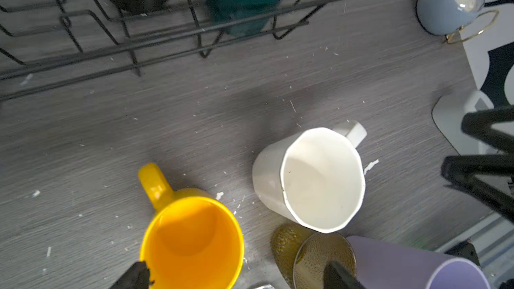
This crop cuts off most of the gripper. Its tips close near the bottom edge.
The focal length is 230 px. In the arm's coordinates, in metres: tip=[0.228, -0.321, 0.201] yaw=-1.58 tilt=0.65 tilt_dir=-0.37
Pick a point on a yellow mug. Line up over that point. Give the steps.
Yellow mug: pixel (192, 227)
Going straight down, the gripper lands at: (191, 214)
Offset right in the picture ≈ 0.001 m
Offset up in the picture ≈ -0.014 m
Picture right, in the arm's axes = (cos(yaw), sin(yaw)) = (cos(-1.58), sin(-1.58)) = (-0.009, -1.000)
Picture up, in the arm's axes = (-sin(yaw), cos(yaw)) = (1.000, -0.009)
Move = offset right × picture right + offset up × picture up = 0.001 × (-0.009, -1.000) + (-0.014) × (1.000, -0.009) = (-0.014, -0.001) m
Target = tip + move = (0.228, -0.321) + (-0.014, -0.001) = (0.214, -0.322) m
Distance to move = √((-0.014)² + (-0.001)²) = 0.014 m
Lined up already (within 0.02 m)? 0.014 < 0.02, so yes
